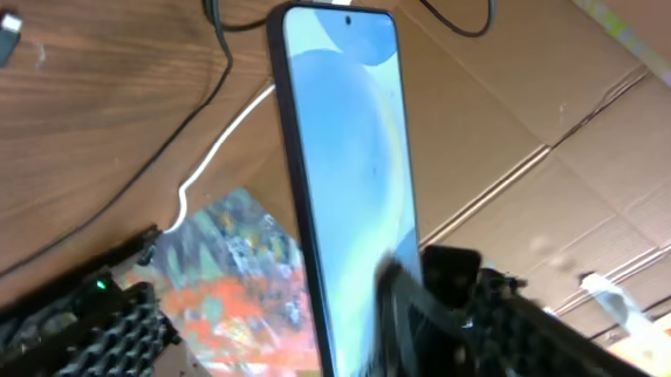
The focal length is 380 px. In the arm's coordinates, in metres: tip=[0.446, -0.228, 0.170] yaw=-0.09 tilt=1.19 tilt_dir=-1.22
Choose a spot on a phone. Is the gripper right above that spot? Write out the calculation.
Phone: pixel (333, 41)
Spot straight below the gripper: above the picture
Offset right in the picture ≈ 0.067 m
Offset up in the picture ≈ -0.030 m
Picture right, in the arm's axes = (cos(yaw), sin(yaw)) = (cos(-0.09), sin(-0.09)) = (0.996, -0.090)
Picture up, in the arm's axes = (-sin(yaw), cos(yaw)) = (0.090, 0.996)
Move = offset right · picture right + offset up · picture up = 0.067 · (0.996, -0.090) + (-0.030) · (0.090, 0.996) = (0.064, -0.036) m
Goal = tip + move = (0.446, -0.228) + (0.064, -0.036) = (0.510, -0.264) m
Length of the move = √(0.064² + (-0.036)²) = 0.073 m
Lined up (within 0.02 m)? 0.073 ≥ 0.02, so no
